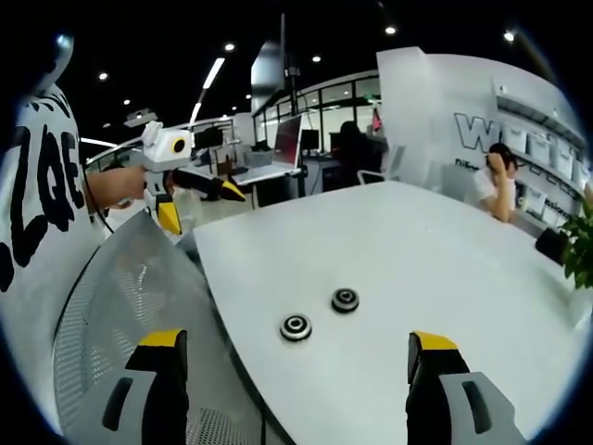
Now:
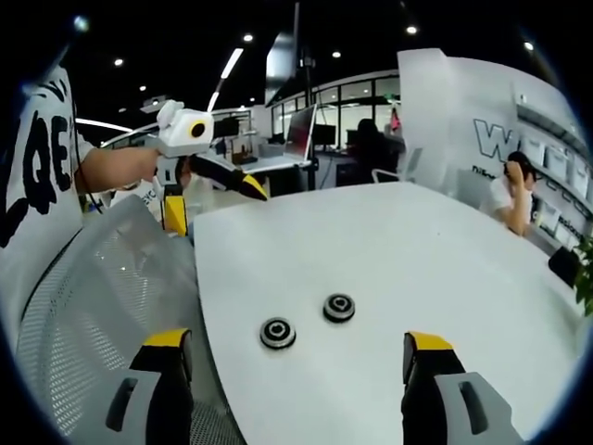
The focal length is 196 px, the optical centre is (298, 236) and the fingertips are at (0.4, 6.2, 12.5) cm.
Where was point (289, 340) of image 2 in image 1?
[306, 332]
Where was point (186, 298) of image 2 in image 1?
[202, 306]
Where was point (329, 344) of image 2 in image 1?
[340, 333]
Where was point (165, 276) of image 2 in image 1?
[181, 286]
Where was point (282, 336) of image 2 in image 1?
[300, 329]
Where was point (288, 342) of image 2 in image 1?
[306, 334]
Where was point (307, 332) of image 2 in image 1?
[319, 323]
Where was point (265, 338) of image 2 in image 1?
[285, 332]
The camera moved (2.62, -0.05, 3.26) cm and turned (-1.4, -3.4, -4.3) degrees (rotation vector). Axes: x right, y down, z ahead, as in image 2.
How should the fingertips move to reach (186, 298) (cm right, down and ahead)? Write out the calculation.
Match in image 1: (202, 306)
Lens distortion: too large to triangulate
Estimated depth ≈ 26.4 cm
Right of the camera ≈ -17.7 cm
Down from the camera ≈ 9.9 cm
From the fingertips = (right, down, depth) - fingertips = (-17.7, 9.9, 26.4) - (0.4, 6.2, 12.5) = (-18.1, 3.7, 13.9) cm
If I closed now, would that point be between the fingertips? no
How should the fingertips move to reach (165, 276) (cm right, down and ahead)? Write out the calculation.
Match in image 1: (181, 286)
Lens distortion: too large to triangulate
Estimated depth ≈ 24.6 cm
Right of the camera ≈ -20.3 cm
Down from the camera ≈ 6.2 cm
From the fingertips = (right, down, depth) - fingertips = (-20.3, 6.2, 24.6) - (0.4, 6.2, 12.5) = (-20.7, 0.0, 12.1) cm
If I closed now, would that point be between the fingertips? no
